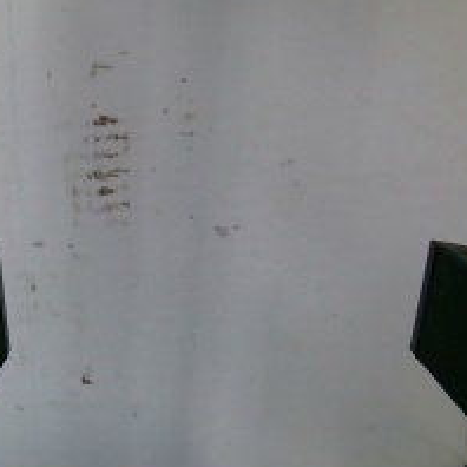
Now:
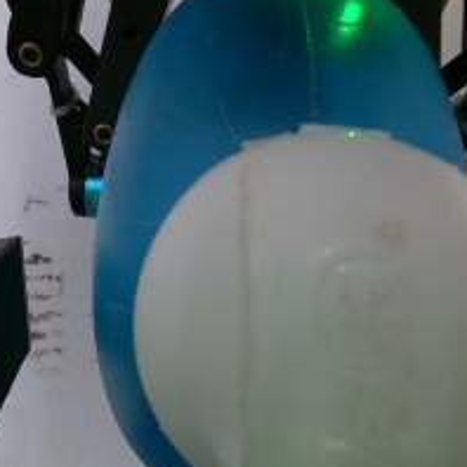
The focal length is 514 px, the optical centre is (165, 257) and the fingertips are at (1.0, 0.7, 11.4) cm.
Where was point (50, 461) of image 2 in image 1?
[121, 303]
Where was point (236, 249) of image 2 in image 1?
out of view
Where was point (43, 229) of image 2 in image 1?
[109, 92]
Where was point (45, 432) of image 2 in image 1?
[116, 278]
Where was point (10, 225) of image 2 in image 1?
[79, 90]
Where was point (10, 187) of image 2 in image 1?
[78, 54]
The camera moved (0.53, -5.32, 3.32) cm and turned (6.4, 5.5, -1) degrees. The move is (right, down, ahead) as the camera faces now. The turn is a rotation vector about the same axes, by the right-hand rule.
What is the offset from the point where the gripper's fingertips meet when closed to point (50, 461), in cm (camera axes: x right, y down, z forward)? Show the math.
Match in image 1: (121, 303)
Lens distortion: small
Corrected for the turn = (121, 303) rotated by (-6.4, -5.5, 1) degrees = (68, 362)
Disparity in y = 362 − 461 = -99 px
Pixels from centre = 362 − 257 = 105 px
Depth = (focal length × move down − pixels from centre × move ahead) / disparity = (514 × (-5.32) − 105 × 3.32) / (-99) = (-2734.48 − 348.6) / (-99) = -3083.08 / (-99) = 31.1 cm
Right of the camera = (x − centre x) × depth / focal length = (50 − 165) × 31.1 / 514 = -7.0 cm
Down from the camera = (y − centre y) × depth / focal length = (461 − 257) × 31.1 / 514 = 12.3 cm
Offset = (right, down, depth) − fingertips = (-7.0, 12.3, 31.1) − (1.0, 0.7, 11.4) = (-8.0, 11.6, 19.7) cm
If I closed now, would that point be between the fingertips? no
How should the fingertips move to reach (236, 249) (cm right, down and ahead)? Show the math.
Match in image 1: out of view, so can't triangulate
Estimated depth ≈ 5.3 cm
Right of the camera = (x − centre x) × depth / focal length = (236 − 165) × 5.3 / 514 = 0.7 cm
Down from the camera = (y − centre y) × depth / focal length = (249 − 257) × 5.3 / 514 = -0.1 cm
Offset = (right, down, depth) − fingertips = (0.7, -0.1, 5.3) − (1.0, 0.7, 11.4) = (-0.3, -0.8, -6.1) cm
If I closed now, would that point be between the fingertips? no
